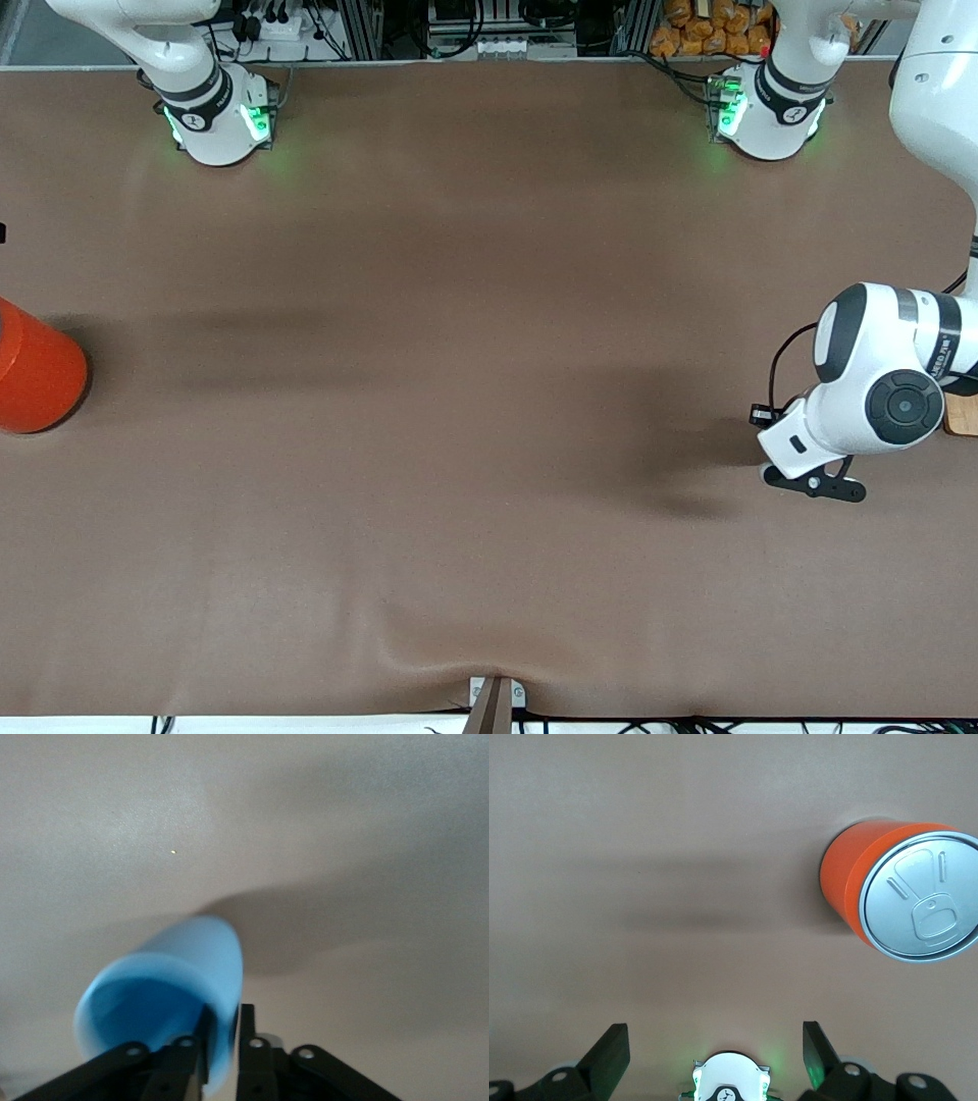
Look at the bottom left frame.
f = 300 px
Depth reading at point (468, 983)? Measure in inches. Format: JSON
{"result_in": 9.8}

Which is the closer of the two, point (52, 762) or point (4, 923)? Format: JSON
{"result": "point (52, 762)"}

Estimate how far from the lens the cup seen at (165, 997) is. Measure in inches. Format: JSON
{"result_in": 7.9}

What is the depth value of point (222, 954)? Measure in inches. Format: JSON
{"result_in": 7.5}

what depth is point (277, 893) at
Measure in inches. Format: JSON
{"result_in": 9.1}

Say which is nearer to the lens: point (201, 971) or point (260, 795). Format: JSON
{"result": "point (201, 971)"}

Using depth, how far is point (260, 795) from the cup seen at (165, 997)? Measure in inches. Format: JSON
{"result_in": 6.1}

I need the actual distance from point (52, 762) to point (468, 983), not the on-screen one. Measure in inches. Format: JSON
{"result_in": 14.4}

